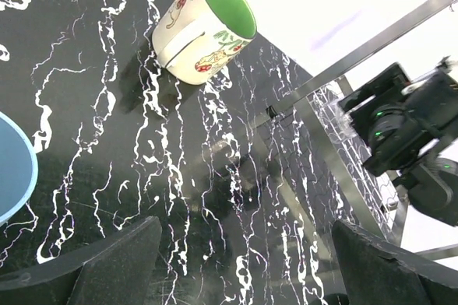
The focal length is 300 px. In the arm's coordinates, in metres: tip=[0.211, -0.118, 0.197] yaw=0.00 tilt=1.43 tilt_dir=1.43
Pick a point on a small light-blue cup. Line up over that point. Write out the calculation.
Small light-blue cup: pixel (18, 156)
Spot straight below the gripper: (99, 284)
Gap right in the image: about -0.093 m
Gap up in the image: about 0.046 m
Image right, in the arm's axes = (cos(yaw), sin(yaw)) = (cos(0.00), sin(0.00)) = (1.000, 0.000)
Image up, in the arm's axes = (-sin(yaw), cos(yaw)) = (0.000, 1.000)
Move = gap right * image right + gap up * image up = -0.093 * (1.000, 0.000) + 0.046 * (0.000, 1.000) = (-0.093, 0.046) m
Goal = tip + move = (0.211, -0.118) + (-0.093, 0.046) = (0.118, -0.072) m
Distance to move = sqrt((-0.093)^2 + 0.046^2) = 0.104 m
Lined up already (within 0.02 m)? 0.104 >= 0.02, so no
